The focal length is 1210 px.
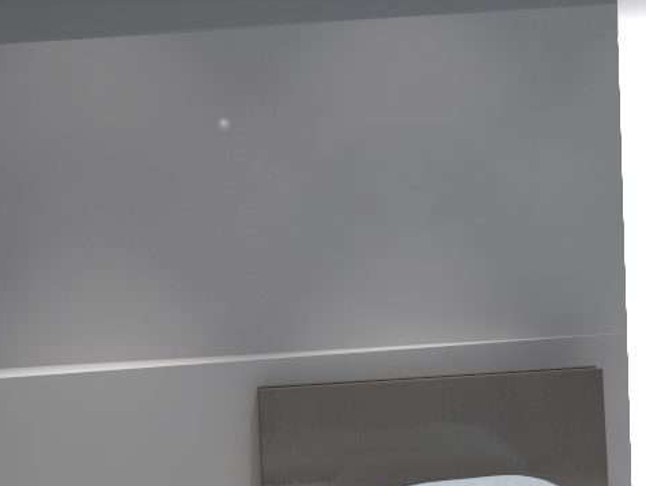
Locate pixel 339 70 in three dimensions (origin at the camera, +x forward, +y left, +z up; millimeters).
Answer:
(3694, -51, 528)

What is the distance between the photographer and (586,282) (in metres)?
3.79

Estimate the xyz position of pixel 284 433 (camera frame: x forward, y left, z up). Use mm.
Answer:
(3477, 107, -545)

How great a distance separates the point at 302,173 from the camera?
12.1 feet

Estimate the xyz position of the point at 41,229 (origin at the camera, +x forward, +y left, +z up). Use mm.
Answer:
(3615, 821, 40)

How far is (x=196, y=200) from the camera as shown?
3.66 meters

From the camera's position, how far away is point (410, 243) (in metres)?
3.73

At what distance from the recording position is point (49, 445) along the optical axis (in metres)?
3.43

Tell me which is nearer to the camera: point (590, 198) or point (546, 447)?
point (546, 447)

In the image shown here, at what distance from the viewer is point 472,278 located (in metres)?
3.75

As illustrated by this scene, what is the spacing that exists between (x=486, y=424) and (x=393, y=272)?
548mm

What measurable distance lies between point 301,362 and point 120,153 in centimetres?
82

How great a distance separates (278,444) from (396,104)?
3.58ft

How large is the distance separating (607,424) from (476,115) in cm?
107

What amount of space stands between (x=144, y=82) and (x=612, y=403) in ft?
5.80

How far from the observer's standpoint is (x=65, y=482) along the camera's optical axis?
11.3ft

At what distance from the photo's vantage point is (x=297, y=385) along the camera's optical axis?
354cm

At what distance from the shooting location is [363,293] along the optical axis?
146 inches

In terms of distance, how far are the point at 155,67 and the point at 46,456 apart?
1166mm
